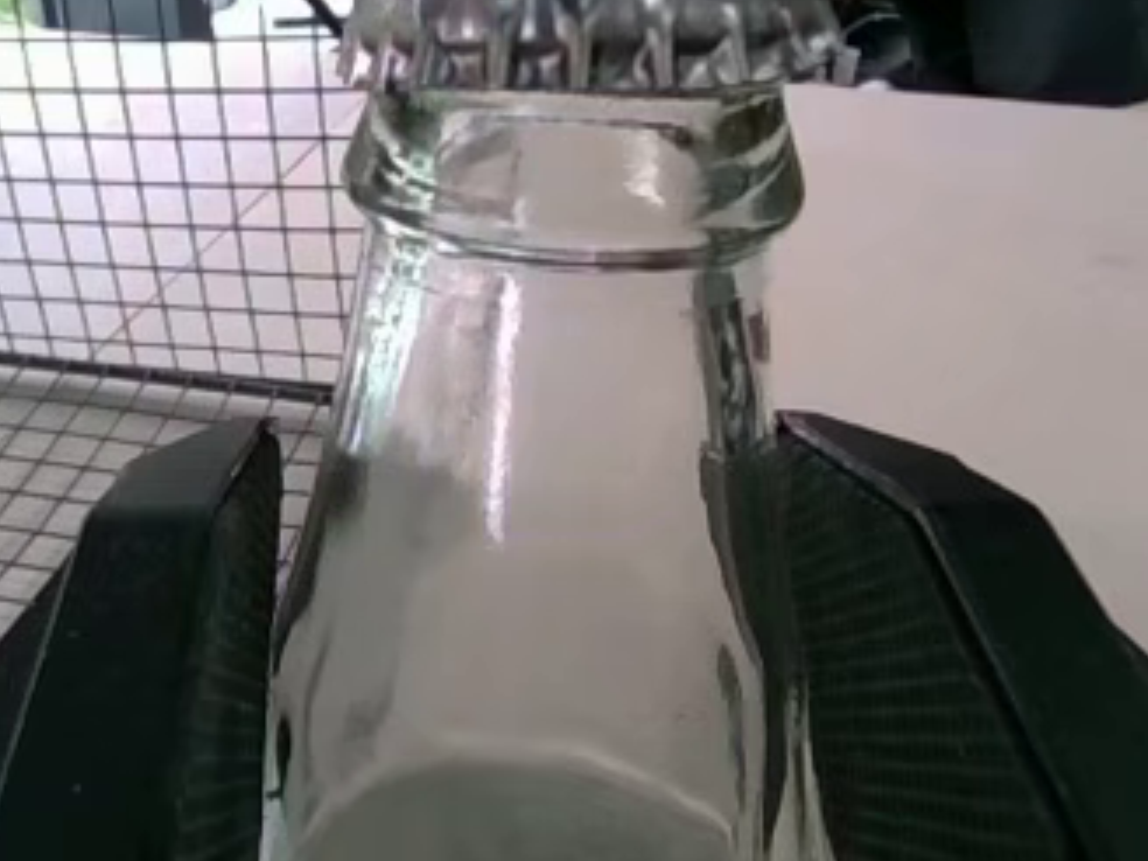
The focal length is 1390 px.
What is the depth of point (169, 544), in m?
0.085
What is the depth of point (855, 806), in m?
0.091
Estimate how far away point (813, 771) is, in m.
0.100
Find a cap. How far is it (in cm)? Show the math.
Position in the image: (596, 5)
Edges: (355, 5), (831, 5)
Apparent size = 831 - 355 = 476 px
Real size ≈ 3.1 cm
Distance = focal length * real size / apparent size = 1390 * 3.1 / 476 = 9.1 cm
